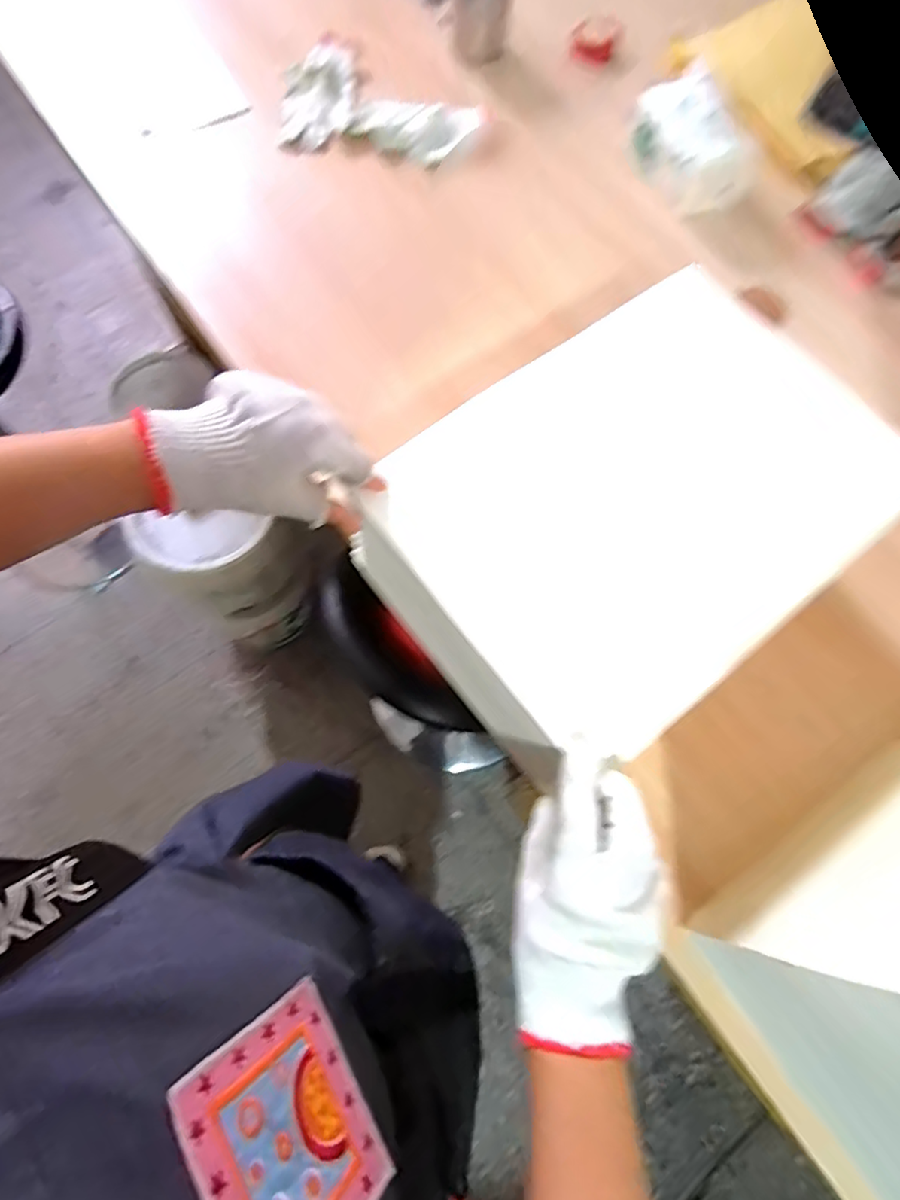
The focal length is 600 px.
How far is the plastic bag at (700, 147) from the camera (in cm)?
75.9
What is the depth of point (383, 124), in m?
0.806
